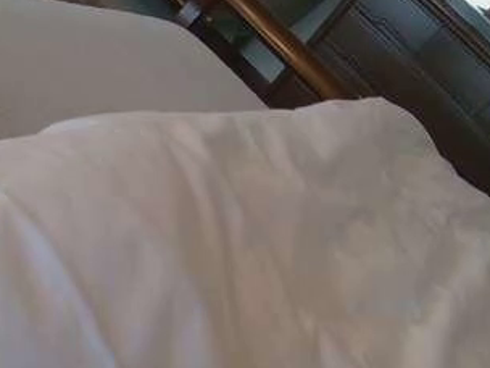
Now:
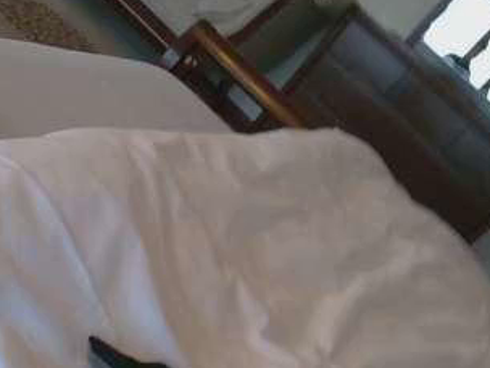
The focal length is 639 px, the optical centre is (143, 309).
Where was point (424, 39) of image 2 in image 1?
out of view
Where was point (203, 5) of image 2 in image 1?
out of view
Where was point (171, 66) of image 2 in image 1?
[189, 24]
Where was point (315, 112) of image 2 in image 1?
[342, 72]
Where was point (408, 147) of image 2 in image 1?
[439, 112]
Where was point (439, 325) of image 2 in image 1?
out of view
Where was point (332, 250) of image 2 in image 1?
[408, 260]
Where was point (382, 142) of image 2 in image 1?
[411, 107]
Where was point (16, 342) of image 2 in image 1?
out of view
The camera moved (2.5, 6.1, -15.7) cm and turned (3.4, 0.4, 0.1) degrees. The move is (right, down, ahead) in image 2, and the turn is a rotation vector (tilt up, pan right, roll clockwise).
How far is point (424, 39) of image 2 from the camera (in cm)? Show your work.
Same point in image 1: out of view, so can't triangulate
Depth by eye ~ 310.7 cm
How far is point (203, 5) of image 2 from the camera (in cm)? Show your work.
Same point in image 1: out of view, so can't triangulate
Depth by eye ~ 299.2 cm
